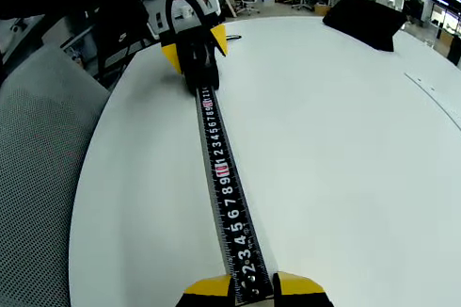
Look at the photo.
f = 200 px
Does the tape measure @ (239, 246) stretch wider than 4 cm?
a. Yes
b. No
b. No
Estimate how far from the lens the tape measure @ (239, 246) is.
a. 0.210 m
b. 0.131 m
b. 0.131 m
